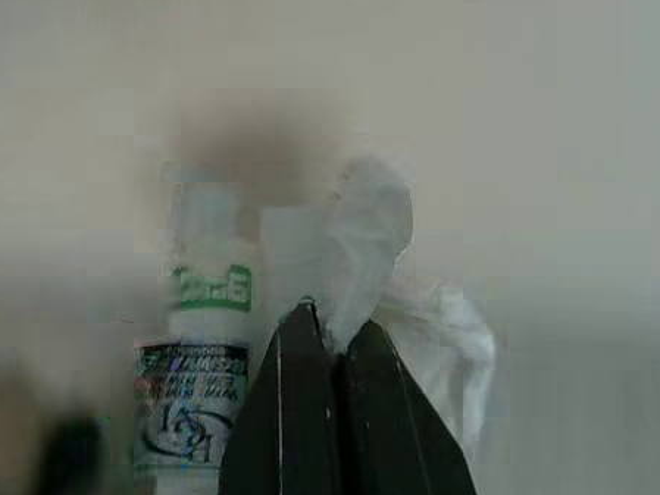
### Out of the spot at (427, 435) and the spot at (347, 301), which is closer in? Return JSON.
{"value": "spot at (427, 435)"}

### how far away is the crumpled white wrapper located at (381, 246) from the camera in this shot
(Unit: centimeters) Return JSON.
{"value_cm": 10.3}

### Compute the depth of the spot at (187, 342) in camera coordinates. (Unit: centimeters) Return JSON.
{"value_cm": 10.3}

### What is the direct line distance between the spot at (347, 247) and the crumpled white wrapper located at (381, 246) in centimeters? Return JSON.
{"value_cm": 0.6}

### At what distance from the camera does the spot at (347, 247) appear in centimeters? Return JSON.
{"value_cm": 10.3}

